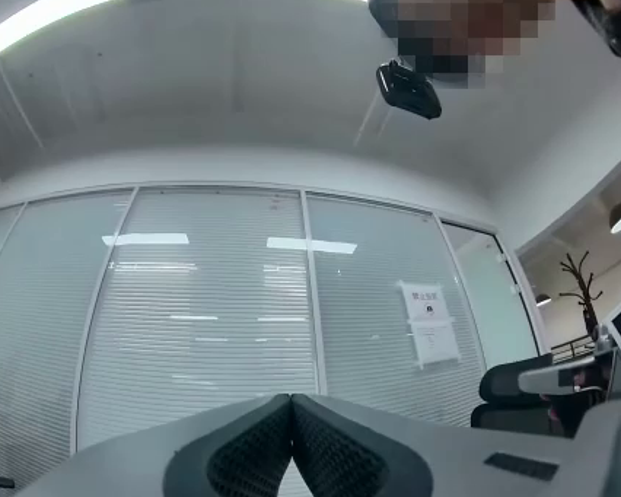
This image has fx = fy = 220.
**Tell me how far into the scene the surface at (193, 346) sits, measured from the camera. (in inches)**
30.0 in or so.

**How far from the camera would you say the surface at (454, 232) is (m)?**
Its depth is about 1.714 m.

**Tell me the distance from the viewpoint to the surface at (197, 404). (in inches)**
That's 25.0 in.

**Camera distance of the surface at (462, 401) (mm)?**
Estimated at 886 mm.

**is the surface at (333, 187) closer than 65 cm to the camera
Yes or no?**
no

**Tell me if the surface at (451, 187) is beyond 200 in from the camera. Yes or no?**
no

